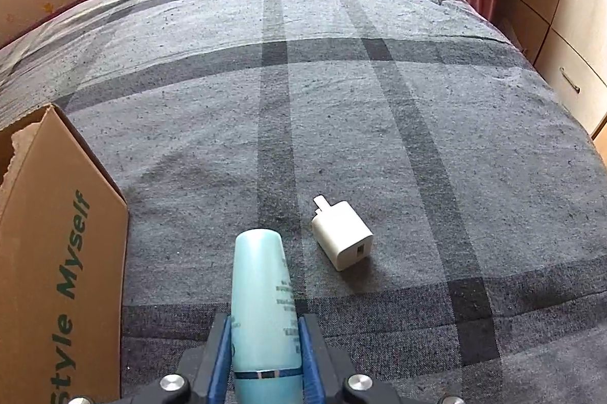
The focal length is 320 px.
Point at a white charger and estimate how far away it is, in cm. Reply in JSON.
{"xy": [342, 235], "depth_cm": 17.5}
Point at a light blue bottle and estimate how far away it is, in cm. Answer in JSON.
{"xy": [264, 327], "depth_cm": 10.7}
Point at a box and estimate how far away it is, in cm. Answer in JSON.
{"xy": [57, 297], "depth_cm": 13.3}
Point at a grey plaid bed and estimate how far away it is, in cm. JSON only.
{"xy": [374, 118], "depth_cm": 23.9}
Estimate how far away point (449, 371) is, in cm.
14.7
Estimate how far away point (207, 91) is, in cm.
28.6
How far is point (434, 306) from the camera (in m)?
0.166
